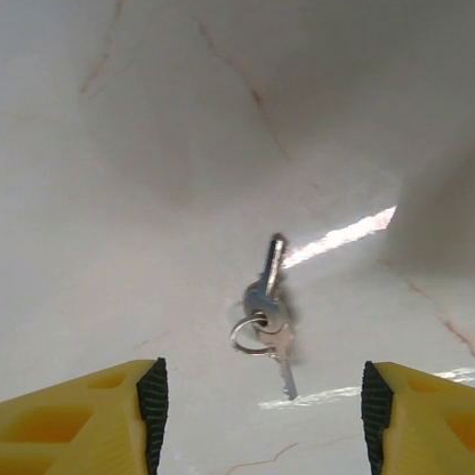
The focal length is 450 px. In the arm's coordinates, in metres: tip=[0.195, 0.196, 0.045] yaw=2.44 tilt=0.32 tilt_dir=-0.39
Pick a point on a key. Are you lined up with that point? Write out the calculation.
Key: pixel (278, 341)
Where the gripper would land: (300, 290)
Offset right in the picture ~ -0.005 m
Offset up in the picture ~ -0.022 m
Picture right, in the arm's axes = (cos(yaw), sin(yaw)) = (cos(2.44), sin(2.44)) = (-0.764, 0.645)
Picture up, in the arm's axes = (-sin(yaw), cos(yaw)) = (-0.645, -0.764)
Move = offset right * picture right + offset up * picture up = -0.005 * (-0.764, 0.645) + (-0.022) * (-0.645, -0.764) = (0.018, 0.014) m
New position = tip + move = (0.195, 0.196) + (0.018, 0.014) = (0.213, 0.210) m
Length of the move = sqrt(0.018**2 + 0.014**2) = 0.023 m
Lined up (within 0.02 m)? 0.023 >= 0.02, so no
